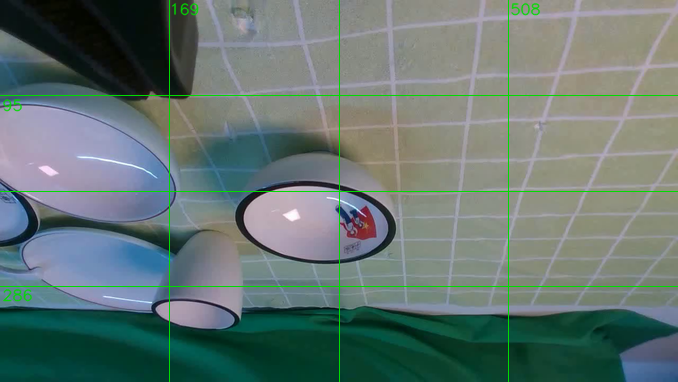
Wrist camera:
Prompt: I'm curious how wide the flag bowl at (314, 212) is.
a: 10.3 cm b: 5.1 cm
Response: a

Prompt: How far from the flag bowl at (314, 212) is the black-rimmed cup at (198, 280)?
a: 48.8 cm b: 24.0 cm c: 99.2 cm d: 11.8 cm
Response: d

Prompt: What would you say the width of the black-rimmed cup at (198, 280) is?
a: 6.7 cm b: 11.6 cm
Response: a

